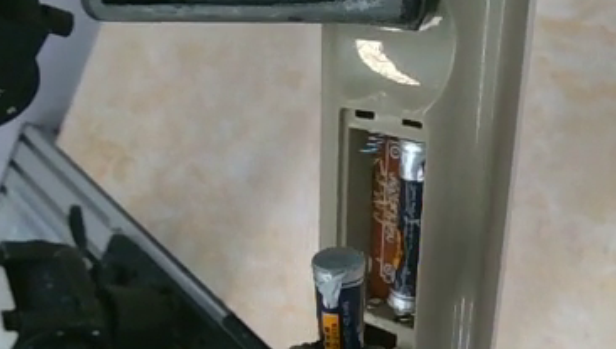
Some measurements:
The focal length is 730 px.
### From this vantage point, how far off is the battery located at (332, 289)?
127 millimetres

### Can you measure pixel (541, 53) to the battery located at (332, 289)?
326 millimetres

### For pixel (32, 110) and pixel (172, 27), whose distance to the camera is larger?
pixel (32, 110)

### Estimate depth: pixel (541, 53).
414 millimetres

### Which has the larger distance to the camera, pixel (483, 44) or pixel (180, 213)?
pixel (180, 213)

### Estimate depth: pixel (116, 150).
664 millimetres

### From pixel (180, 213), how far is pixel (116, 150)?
109 millimetres

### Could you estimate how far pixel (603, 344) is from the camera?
361 millimetres

